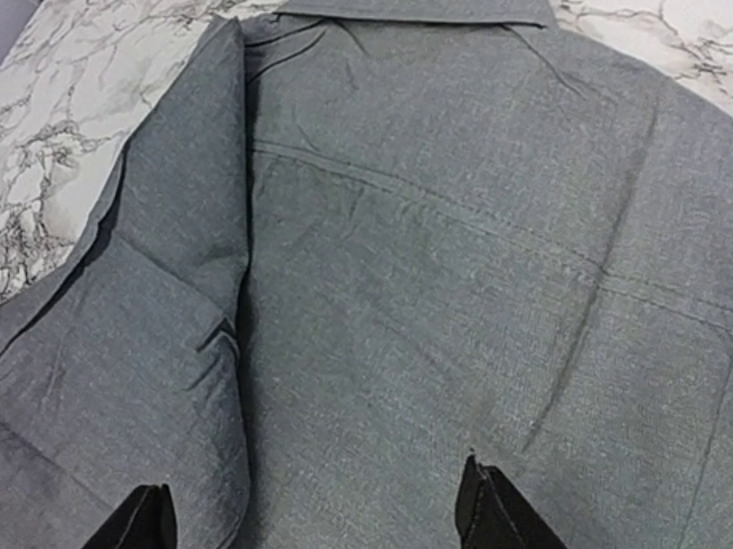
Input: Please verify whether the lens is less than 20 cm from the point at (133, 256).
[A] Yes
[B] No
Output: B
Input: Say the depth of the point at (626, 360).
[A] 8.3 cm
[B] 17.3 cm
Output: B
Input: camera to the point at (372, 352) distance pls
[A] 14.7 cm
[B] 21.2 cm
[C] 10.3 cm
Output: B
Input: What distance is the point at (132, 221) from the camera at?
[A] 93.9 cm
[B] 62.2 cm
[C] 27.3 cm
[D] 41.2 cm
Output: C
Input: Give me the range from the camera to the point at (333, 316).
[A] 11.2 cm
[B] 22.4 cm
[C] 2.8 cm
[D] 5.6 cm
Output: B
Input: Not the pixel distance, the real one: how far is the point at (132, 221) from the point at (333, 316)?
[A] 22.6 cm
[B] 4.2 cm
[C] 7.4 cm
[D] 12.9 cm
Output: D
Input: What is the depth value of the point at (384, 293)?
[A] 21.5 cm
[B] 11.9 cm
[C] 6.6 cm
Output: A
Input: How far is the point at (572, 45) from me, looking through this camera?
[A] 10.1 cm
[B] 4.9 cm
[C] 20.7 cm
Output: C
